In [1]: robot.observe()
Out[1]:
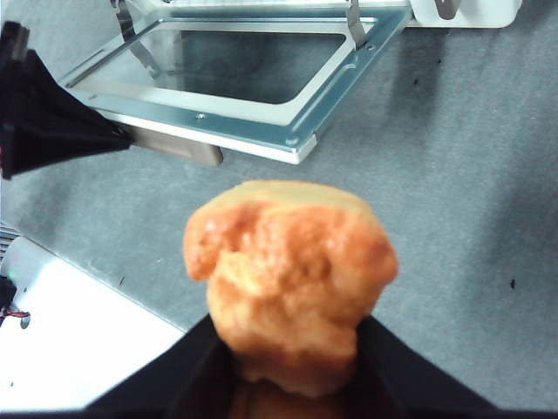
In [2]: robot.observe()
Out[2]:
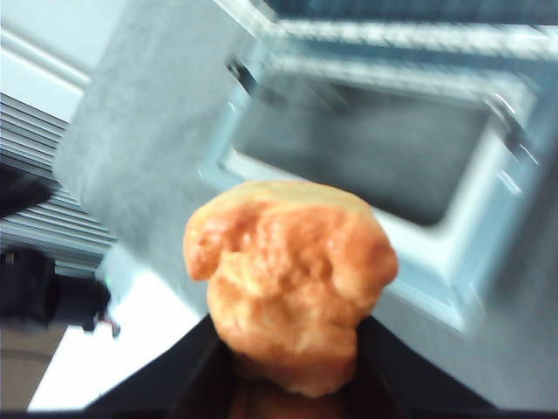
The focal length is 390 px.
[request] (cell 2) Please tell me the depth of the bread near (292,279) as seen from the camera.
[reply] 0.082 meters
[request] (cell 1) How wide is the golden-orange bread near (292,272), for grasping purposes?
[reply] 0.042 meters
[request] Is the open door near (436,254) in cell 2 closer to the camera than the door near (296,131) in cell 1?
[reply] no
